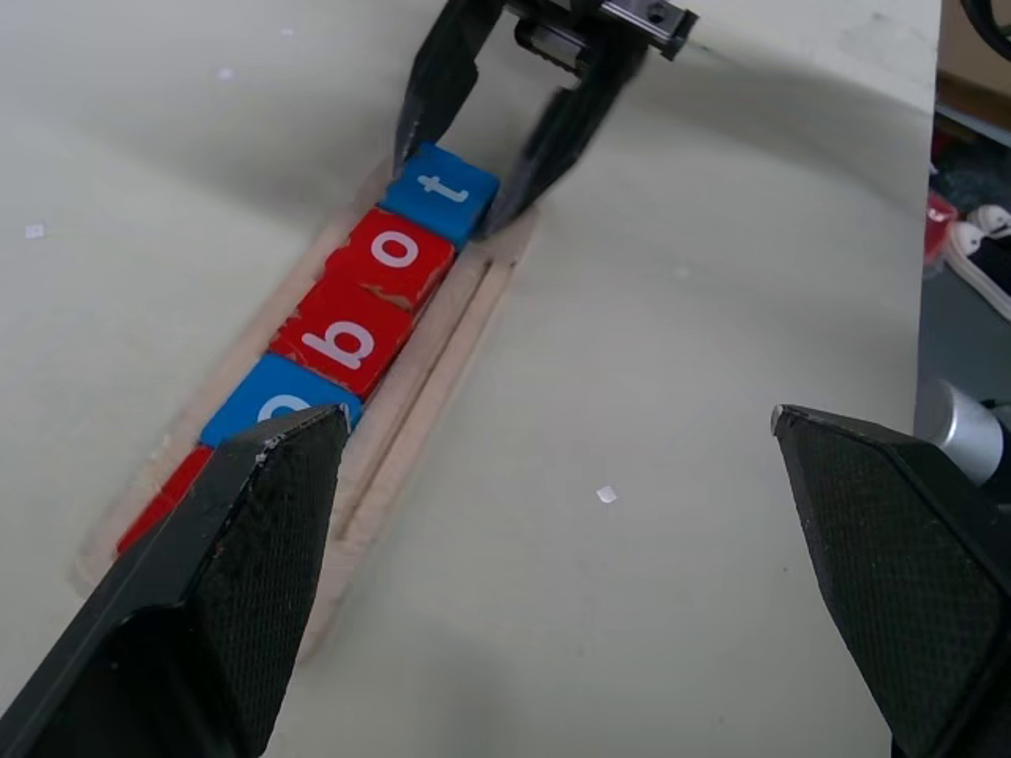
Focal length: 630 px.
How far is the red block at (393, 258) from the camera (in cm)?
20.1
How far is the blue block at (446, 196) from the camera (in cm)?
21.0
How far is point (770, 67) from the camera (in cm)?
31.0
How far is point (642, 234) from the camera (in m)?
0.23
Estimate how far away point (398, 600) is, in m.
0.15
